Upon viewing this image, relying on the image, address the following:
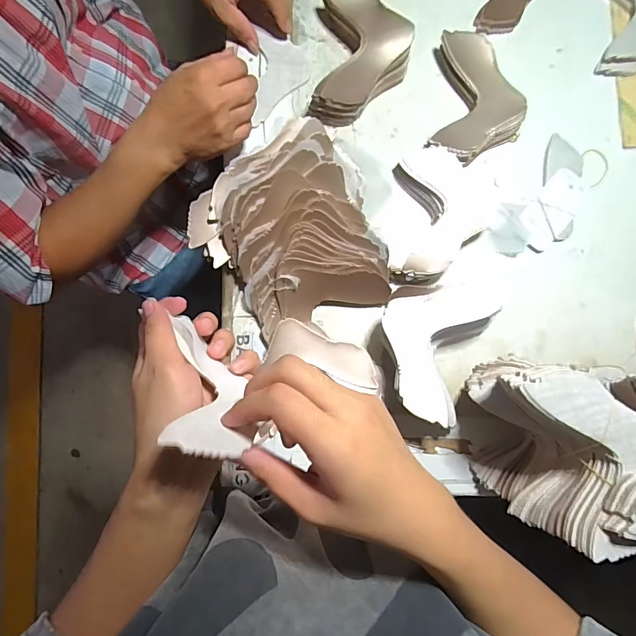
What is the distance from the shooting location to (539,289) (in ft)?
1.735

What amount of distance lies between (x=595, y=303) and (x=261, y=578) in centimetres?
50.8

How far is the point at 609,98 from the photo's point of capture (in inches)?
22.12

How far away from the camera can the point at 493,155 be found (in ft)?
1.809

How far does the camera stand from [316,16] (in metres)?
0.564

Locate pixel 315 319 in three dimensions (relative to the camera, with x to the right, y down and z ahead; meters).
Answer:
(-0.005, 0.005, 0.497)

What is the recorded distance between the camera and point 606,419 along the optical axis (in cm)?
33.1

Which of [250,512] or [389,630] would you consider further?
[250,512]

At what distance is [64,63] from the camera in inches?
17.67

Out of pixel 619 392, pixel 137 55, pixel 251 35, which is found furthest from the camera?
pixel 137 55

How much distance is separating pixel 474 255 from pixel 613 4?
37.7 cm

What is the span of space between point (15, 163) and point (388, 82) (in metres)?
0.439

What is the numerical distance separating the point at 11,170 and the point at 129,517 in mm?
390

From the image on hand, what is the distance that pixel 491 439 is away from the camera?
50.8 centimetres

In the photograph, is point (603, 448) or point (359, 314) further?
point (359, 314)

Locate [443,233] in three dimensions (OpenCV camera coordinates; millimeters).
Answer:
(149, -98, 505)

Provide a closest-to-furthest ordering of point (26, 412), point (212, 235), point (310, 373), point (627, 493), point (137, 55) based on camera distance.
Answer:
point (310, 373) < point (627, 493) < point (212, 235) < point (137, 55) < point (26, 412)

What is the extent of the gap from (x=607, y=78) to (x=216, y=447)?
66.8 cm

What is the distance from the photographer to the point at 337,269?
47.1 centimetres

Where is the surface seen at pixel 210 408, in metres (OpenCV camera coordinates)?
(-0.071, 0.060, 0.254)

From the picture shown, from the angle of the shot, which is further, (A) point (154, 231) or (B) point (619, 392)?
(A) point (154, 231)

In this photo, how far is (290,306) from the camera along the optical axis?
1.561 ft

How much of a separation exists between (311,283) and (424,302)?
130 mm
